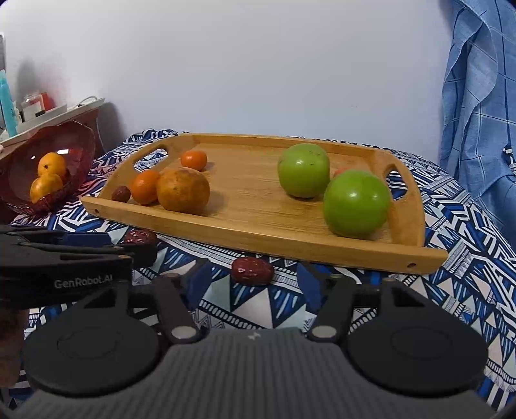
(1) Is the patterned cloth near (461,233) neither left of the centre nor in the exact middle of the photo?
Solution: Yes.
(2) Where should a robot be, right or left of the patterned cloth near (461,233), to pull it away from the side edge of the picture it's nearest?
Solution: Left.
